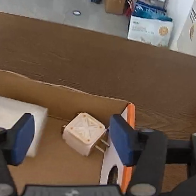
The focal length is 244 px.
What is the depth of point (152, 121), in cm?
36.0
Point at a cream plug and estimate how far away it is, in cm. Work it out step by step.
Location: (84, 134)
Opposite edges: (71, 148), (94, 118)
Apparent size = sqrt((94 - 71)**2 + (148 - 118)**2) = 38 px
Real size ~ 4.9 cm
Depth = focal length * real size / apparent size = 244 * 4.9 / 38 = 31.5 cm
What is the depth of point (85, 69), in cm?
43.2
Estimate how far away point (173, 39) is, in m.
1.52
